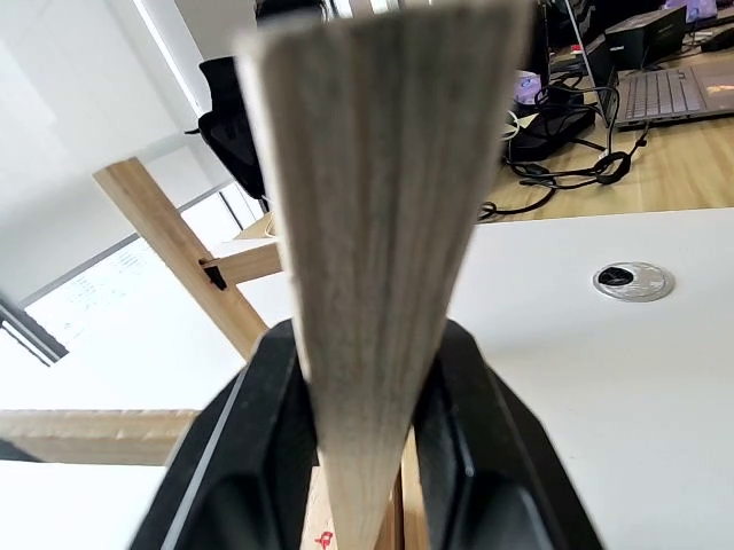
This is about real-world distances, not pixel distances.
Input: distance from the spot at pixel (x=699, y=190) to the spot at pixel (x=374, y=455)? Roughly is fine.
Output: 521 mm.
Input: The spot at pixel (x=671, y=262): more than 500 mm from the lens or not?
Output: No.
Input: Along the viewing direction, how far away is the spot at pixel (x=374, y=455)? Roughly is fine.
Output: 82 mm.
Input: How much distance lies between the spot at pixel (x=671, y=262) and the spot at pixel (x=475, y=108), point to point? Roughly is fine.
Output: 379 mm.
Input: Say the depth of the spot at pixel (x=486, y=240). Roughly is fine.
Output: 439 mm.
